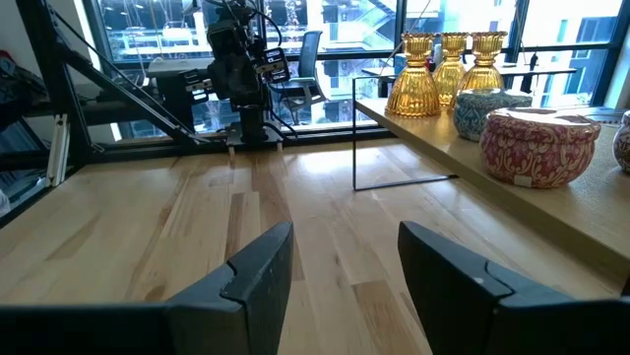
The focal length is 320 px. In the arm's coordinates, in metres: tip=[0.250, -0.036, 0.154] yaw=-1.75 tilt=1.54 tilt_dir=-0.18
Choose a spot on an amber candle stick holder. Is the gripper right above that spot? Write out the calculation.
Amber candle stick holder: pixel (411, 103)
Spot straight below the gripper: below the picture
Error right in the picture: about 0.097 m
Error up in the picture: about 0.289 m
Picture right, in the arm's axes = (cos(yaw), sin(yaw)) = (cos(-1.75), sin(-1.75)) = (-0.178, -0.984)
Picture up, in the arm's axes = (-sin(yaw), cos(yaw)) = (0.984, -0.178)
Move = error right * picture right + error up * picture up = 0.097 * (-0.178, -0.984) + 0.289 * (0.984, -0.178) = (0.267, -0.147) m
Target = tip + move = (0.250, -0.036) + (0.267, -0.147) = (0.517, -0.183) m
Length of the move = sqrt(0.267^2 + (-0.147)^2) = 0.305 m
Lined up (within 0.02 m)? 0.305 >= 0.02, so no
